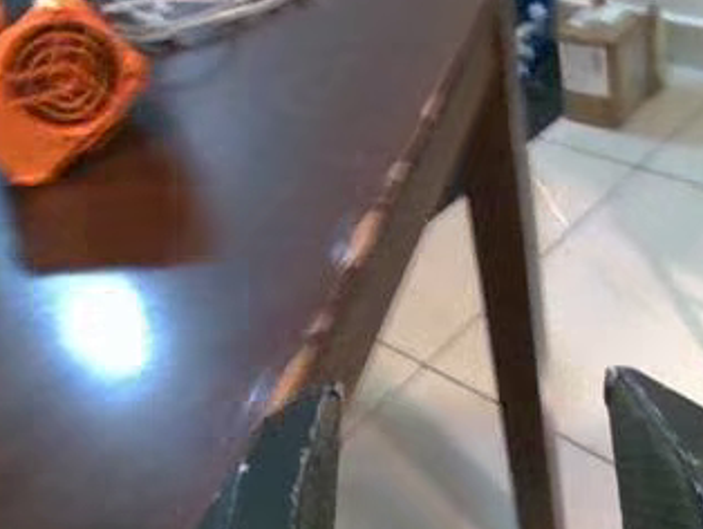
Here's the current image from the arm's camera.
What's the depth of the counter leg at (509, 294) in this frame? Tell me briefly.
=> 740 mm or so.
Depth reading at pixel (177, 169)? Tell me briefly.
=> It's roughly 420 mm from the lens.
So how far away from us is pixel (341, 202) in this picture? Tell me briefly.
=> Roughly 376 mm.
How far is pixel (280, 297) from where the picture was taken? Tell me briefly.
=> Maybe 338 mm.
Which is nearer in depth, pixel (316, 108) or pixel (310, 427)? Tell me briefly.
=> Pixel (310, 427) is closer.
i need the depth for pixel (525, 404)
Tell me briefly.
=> I'd estimate 798 mm.
